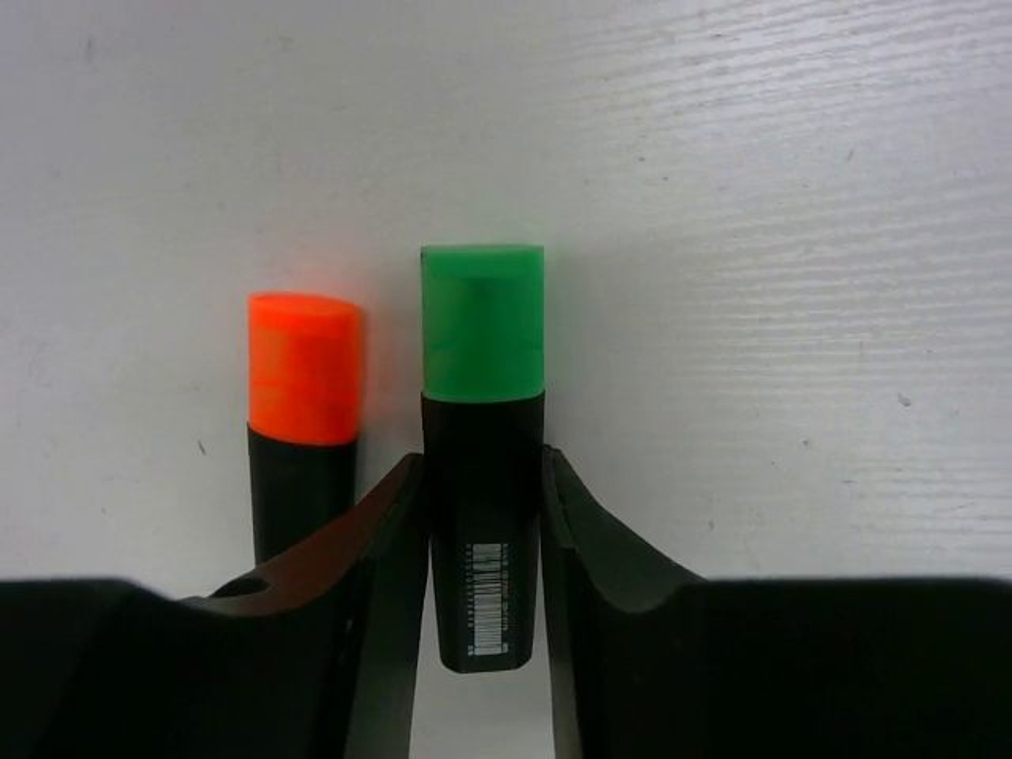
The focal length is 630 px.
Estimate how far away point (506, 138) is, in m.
0.13
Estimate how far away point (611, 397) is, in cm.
14.2
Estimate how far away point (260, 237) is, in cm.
14.8
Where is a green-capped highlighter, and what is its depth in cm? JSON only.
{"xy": [483, 291], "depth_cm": 12.0}
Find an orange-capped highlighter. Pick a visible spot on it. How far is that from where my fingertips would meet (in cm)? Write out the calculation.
Where the fingertips would meet: pixel (487, 465), depth ≈ 14.9 cm
Orange-capped highlighter: pixel (307, 348), depth ≈ 13.7 cm
Forward = object depth - fingertip depth = 13.7 - 14.9 = -1.2 cm
Right of the fingertips ≈ -3.9 cm
Down from the fingertips ≈ -2.7 cm
Distance = √(forward² + right² + down²) = √((-1.2)² + (-3.9)² + (-2.7)²) = 4.9 cm
